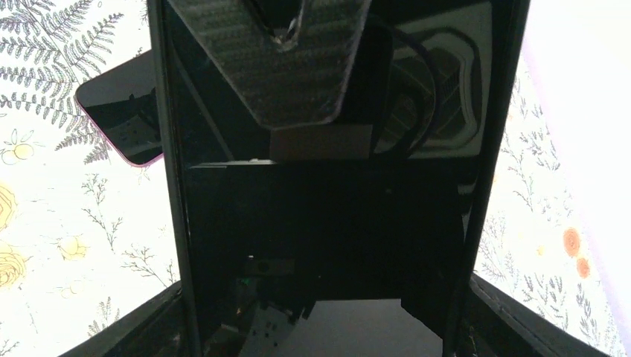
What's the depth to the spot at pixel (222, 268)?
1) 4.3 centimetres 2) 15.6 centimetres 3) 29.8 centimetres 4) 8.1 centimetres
4)
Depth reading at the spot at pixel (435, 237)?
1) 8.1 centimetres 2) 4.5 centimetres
1)
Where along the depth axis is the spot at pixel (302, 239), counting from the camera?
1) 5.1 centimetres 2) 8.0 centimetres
2)
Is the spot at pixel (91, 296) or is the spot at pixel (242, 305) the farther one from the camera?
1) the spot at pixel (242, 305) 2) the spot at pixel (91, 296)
2)
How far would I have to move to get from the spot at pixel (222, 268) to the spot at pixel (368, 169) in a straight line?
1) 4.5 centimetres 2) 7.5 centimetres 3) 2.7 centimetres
1)
